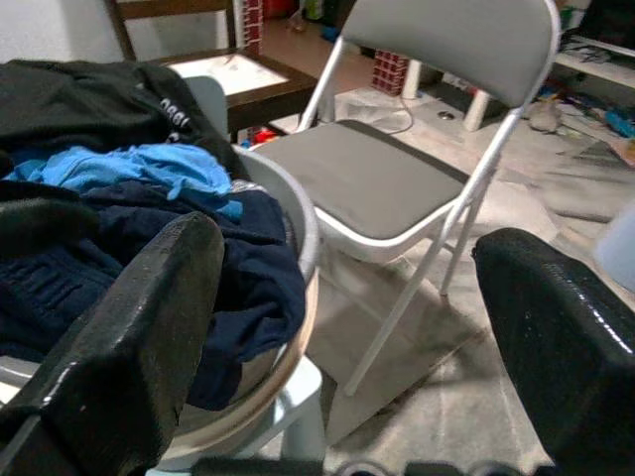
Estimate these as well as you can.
Roughly how far is pixel (21, 291) from pixel (219, 367) in the actual scene? Tell me briefly.
=> Estimated: 13.4 cm.
How much distance lies between pixel (252, 381) and the laundry basin located at (290, 211), point to point? Tell me briefly. (Use "can't see it" if it's out of view.)
=> 18.2 cm
